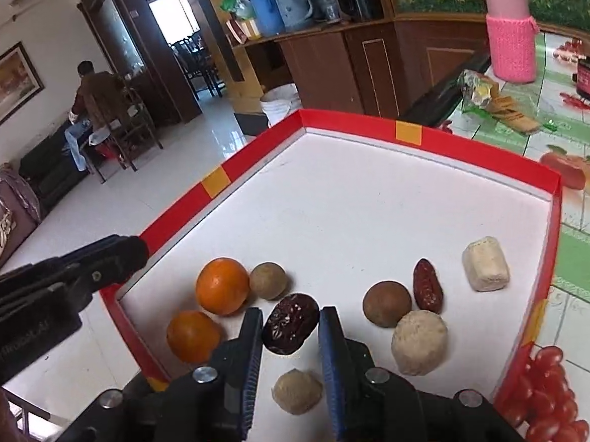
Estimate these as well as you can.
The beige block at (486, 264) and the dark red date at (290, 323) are 10.8 cm apart.
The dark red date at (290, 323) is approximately 1.7 cm in width.
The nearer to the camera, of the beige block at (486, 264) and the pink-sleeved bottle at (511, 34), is the beige block.
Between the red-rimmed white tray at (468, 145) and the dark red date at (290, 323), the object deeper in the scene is the red-rimmed white tray.
